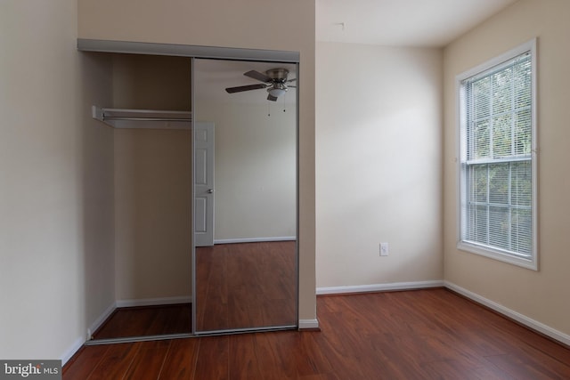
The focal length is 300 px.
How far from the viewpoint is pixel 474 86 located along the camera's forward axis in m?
2.97

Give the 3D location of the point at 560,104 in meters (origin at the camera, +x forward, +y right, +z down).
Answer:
(2.16, 2.00, -0.62)

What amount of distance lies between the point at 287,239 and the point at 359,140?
1.40 meters

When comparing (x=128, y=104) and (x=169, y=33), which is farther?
(x=128, y=104)

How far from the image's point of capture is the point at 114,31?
2.13 metres

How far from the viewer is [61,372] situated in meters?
1.79

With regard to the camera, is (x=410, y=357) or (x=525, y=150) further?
(x=525, y=150)

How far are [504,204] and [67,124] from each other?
11.5 feet

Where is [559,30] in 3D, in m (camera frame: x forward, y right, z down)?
(2.16, 1.99, -1.15)

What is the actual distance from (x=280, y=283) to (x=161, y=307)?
1.20 metres

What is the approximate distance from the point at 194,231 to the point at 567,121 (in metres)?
2.83

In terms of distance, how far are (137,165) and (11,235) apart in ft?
4.54

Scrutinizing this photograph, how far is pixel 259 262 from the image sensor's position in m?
2.40

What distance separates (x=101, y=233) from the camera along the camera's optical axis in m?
2.44

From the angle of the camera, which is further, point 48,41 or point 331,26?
point 331,26

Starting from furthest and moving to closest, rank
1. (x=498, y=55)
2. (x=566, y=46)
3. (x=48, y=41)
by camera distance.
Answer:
(x=498, y=55)
(x=566, y=46)
(x=48, y=41)

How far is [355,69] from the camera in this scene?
312 centimetres

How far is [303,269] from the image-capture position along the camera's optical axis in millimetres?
2385

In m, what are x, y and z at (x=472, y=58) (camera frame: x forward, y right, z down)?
(2.91, 1.83, -1.29)

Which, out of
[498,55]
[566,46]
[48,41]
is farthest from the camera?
[498,55]

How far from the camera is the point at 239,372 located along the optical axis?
6.03 ft

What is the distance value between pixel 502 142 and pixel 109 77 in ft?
11.6

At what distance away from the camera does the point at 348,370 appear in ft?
6.07
